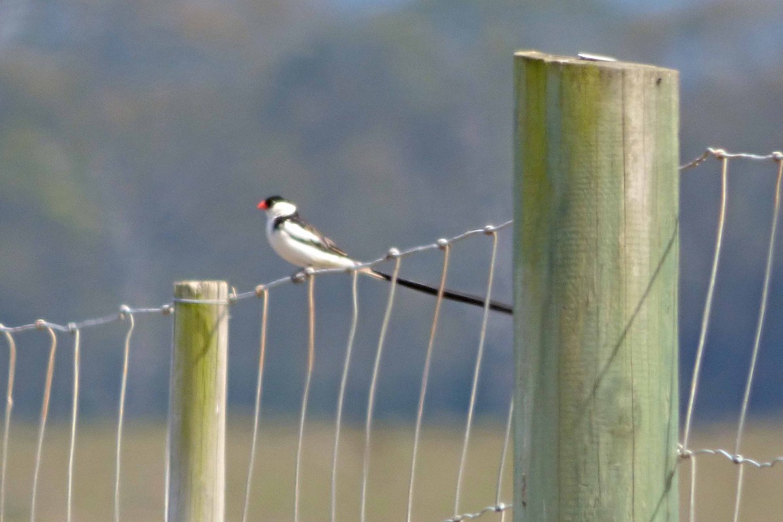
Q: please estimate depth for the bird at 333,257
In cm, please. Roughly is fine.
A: Approximately 131 centimeters.
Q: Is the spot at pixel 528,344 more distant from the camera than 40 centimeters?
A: Yes.
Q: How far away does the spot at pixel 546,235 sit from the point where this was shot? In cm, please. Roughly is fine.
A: Roughly 52 centimeters from the viewpoint.
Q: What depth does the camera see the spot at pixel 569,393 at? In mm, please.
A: Its depth is about 519 millimeters.
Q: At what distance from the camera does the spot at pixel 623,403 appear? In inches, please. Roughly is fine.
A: I'd estimate 20 inches.
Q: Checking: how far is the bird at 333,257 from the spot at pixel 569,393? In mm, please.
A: They're about 796 millimeters apart.
